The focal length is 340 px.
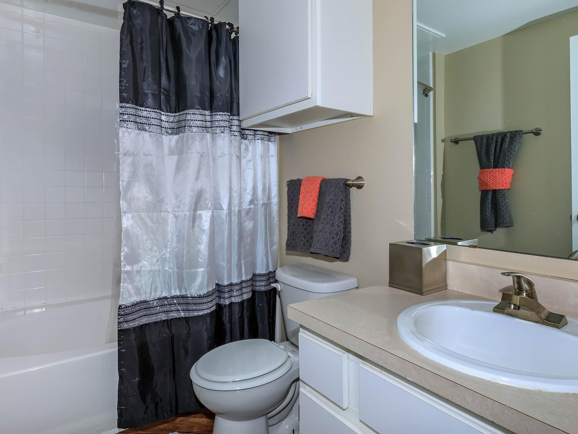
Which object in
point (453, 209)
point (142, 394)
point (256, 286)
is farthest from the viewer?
point (256, 286)

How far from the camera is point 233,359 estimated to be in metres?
1.43

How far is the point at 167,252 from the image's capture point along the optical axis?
167 cm

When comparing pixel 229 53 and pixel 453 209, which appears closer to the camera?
pixel 453 209

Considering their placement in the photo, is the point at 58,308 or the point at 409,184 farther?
the point at 58,308

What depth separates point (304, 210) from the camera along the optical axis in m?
1.69

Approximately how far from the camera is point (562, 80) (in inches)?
36.8

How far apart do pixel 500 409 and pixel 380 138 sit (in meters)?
1.11

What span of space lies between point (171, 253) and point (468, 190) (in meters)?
1.33

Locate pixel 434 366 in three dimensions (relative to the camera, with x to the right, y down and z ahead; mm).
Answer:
(286, 295, 669)

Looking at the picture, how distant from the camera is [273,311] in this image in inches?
81.0

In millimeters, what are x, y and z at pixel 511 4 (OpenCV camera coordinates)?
(676, -644, 1043)

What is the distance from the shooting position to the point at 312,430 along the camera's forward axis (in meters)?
0.98

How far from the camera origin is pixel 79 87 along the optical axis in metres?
2.18

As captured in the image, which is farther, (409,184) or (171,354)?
(171,354)

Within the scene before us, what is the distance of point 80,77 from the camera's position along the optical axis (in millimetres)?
2186

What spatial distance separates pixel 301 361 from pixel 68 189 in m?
1.95

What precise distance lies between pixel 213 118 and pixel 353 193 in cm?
82

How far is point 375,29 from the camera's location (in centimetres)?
145

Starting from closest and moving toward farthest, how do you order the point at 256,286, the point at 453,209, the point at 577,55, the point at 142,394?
the point at 577,55 → the point at 453,209 → the point at 142,394 → the point at 256,286

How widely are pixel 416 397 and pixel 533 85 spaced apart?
0.92m

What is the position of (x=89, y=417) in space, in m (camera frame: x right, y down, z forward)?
(-0.93, 0.93, 1.56)

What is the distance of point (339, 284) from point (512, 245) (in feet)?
2.22
